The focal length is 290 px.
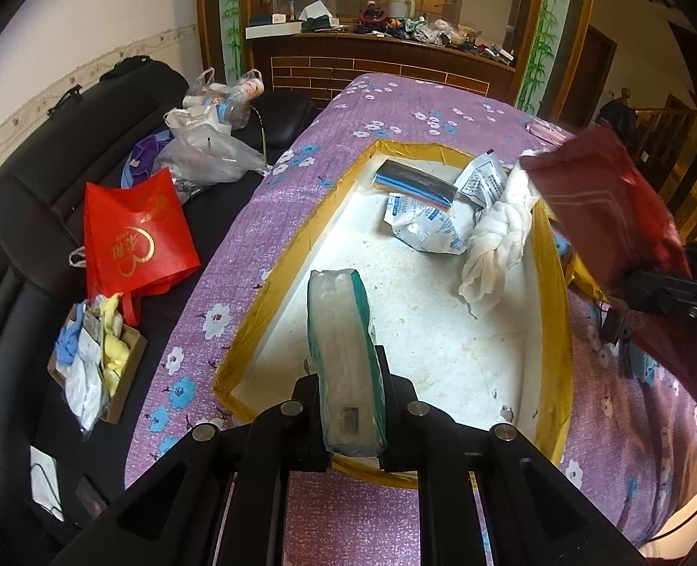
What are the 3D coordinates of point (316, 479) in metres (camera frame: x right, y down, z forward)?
(-0.018, 0.106, 0.128)

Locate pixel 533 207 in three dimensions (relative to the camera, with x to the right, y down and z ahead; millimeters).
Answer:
(183, -76, 235)

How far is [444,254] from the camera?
233 millimetres

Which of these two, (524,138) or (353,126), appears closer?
(353,126)

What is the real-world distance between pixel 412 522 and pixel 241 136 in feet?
3.691

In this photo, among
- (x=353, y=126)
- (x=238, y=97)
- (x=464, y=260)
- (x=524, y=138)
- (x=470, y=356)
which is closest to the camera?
(x=470, y=356)

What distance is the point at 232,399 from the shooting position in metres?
0.126

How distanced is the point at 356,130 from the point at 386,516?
41.2cm

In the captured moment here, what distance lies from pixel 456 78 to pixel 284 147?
0.767m

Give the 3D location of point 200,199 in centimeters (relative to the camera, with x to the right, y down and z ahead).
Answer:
(-43.8, -24.8, 74.1)

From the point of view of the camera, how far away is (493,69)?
2.745 ft

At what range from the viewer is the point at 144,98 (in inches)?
27.49

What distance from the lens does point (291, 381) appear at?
163 mm

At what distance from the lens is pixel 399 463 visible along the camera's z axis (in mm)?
67

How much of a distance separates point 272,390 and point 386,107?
46.9 cm

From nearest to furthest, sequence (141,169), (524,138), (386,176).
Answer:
(386,176) → (524,138) → (141,169)

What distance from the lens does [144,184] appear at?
54.8 cm

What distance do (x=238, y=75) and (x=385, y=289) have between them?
5.124 feet

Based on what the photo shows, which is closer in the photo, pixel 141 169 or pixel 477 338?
pixel 477 338

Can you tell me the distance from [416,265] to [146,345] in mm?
548

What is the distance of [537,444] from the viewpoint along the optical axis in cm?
11.7

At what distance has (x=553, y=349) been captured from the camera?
0.149 meters

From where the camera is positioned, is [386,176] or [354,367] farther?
[386,176]
